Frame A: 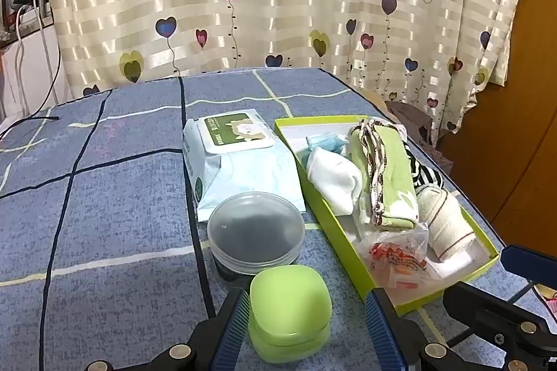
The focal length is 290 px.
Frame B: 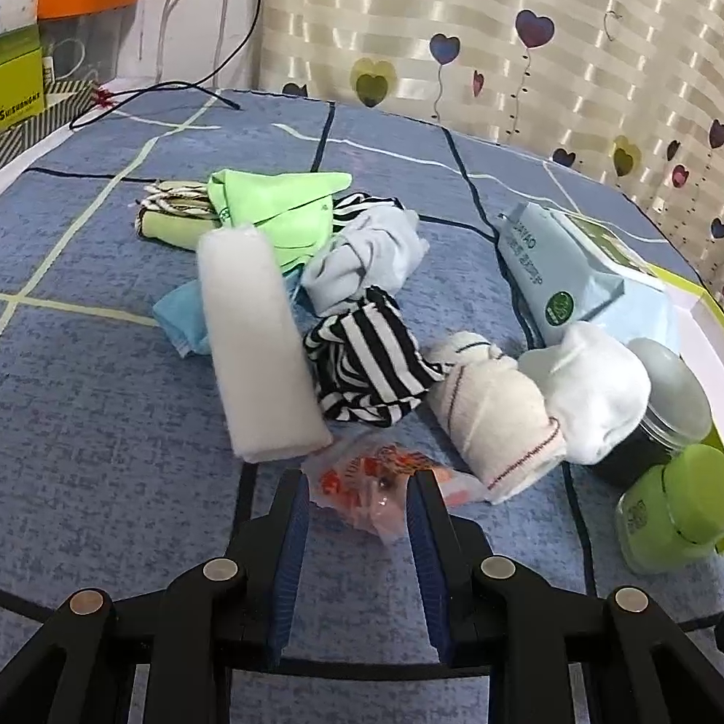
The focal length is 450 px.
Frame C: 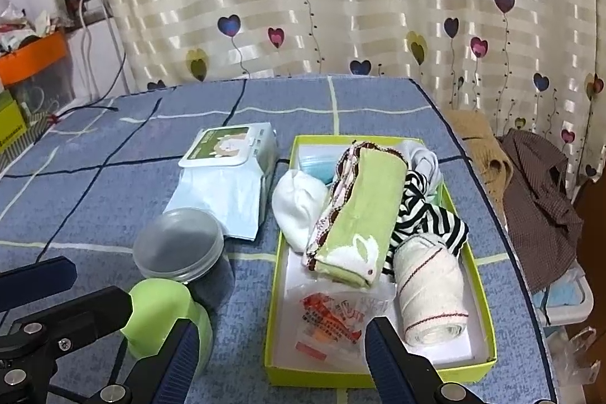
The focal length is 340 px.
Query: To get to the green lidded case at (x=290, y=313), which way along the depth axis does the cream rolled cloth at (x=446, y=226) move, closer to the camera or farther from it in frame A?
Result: closer
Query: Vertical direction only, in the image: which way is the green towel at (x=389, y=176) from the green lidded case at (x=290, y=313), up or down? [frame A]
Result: up
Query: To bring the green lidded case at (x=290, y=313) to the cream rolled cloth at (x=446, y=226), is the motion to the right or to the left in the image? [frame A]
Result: right
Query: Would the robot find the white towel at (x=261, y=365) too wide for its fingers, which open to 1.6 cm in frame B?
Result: Yes.
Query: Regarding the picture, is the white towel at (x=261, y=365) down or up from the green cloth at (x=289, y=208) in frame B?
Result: down
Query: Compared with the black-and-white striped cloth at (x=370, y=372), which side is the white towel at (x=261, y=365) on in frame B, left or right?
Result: left
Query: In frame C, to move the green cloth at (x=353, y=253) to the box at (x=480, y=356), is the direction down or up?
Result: down
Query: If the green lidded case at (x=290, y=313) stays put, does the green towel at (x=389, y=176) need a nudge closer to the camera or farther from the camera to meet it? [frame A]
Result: closer
